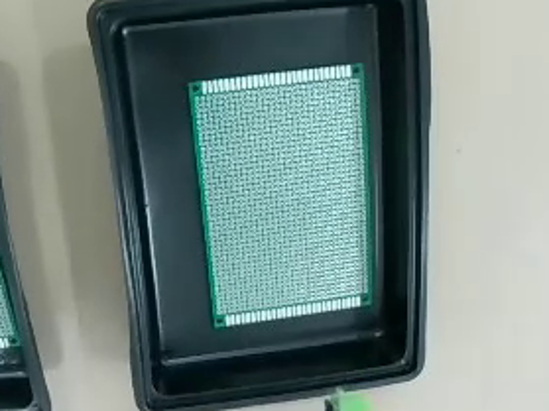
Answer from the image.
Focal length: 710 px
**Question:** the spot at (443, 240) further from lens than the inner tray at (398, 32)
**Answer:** Yes.

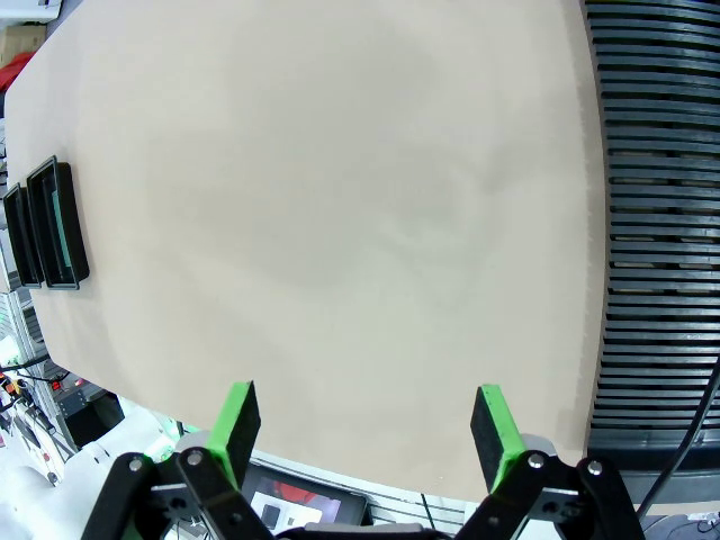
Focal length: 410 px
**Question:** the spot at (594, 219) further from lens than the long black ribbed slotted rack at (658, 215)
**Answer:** Yes.

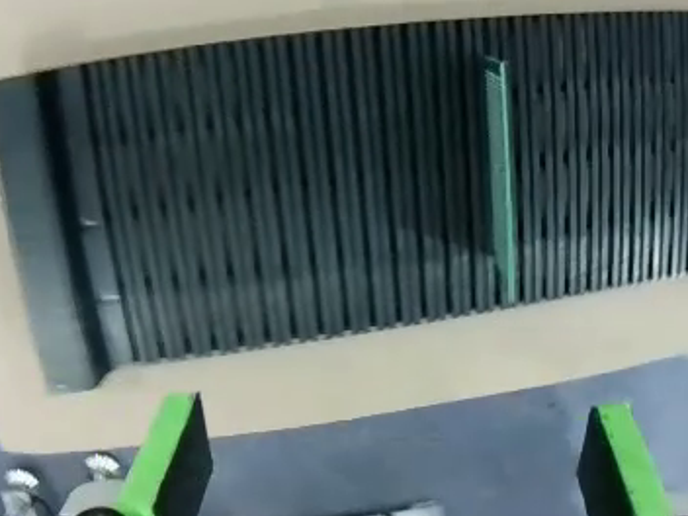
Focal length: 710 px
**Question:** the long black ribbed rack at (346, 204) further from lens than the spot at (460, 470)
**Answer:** No.

